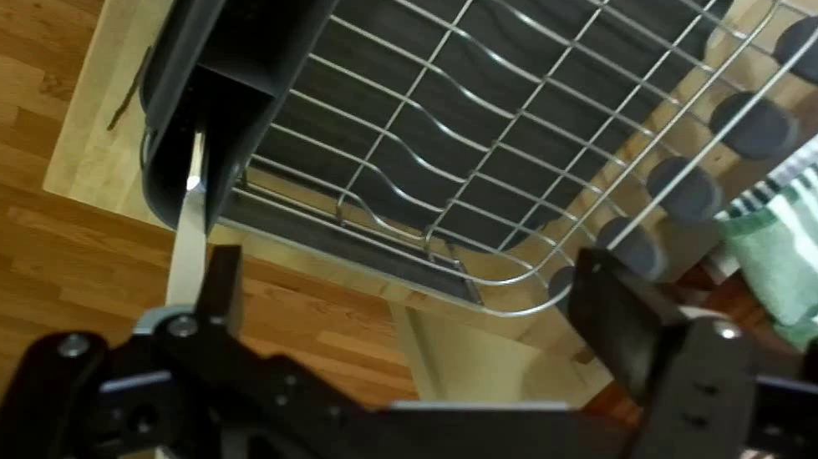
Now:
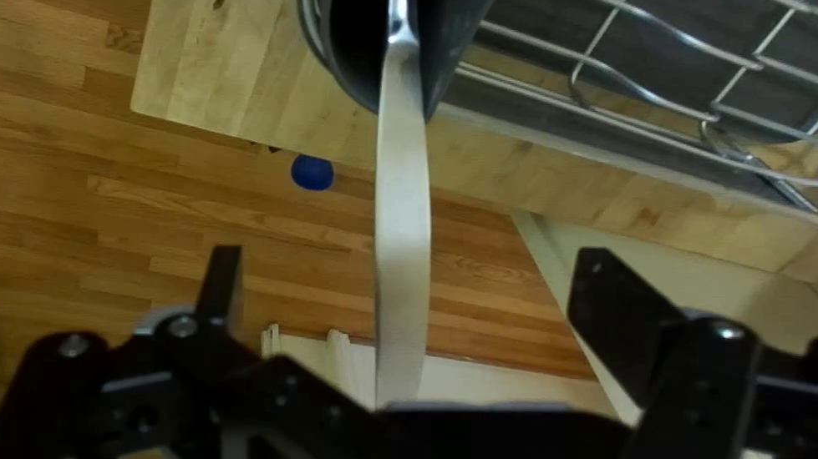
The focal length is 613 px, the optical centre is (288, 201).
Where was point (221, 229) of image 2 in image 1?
[131, 265]
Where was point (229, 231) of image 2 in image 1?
[138, 268]
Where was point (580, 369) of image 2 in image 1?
hidden
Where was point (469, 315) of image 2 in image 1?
[356, 362]
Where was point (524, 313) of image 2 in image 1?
[405, 364]
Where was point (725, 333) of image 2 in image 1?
on the gripper
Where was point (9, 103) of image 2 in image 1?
out of view
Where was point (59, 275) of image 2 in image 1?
out of view
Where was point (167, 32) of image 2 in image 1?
[73, 142]
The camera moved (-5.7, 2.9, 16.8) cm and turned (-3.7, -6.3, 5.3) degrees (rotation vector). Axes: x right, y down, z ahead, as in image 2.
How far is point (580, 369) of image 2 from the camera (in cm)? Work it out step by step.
Same point in image 1: hidden, so can't triangulate
Depth by eye ≈ 210.1 cm
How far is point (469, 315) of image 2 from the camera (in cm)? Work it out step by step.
Same point in image 1: (356, 362)
Lens distortion: small
Corrected for the turn = (356, 362) rotated by (3.7, 6.3, -5.3) degrees = (437, 313)
Disparity in x = 437 − 469 = -32 px
Pixels from centre = 437 − 288 = 149 px
Depth = (focal length × move right − pixels from centre × move ahead) ÷ disparity = (613 × (-5.7) − 149 × 16.8) ÷ (-32) = (-3494.1 − 2503.2) ÷ (-32) = -5997.3 ÷ (-32) = 187.4 cm
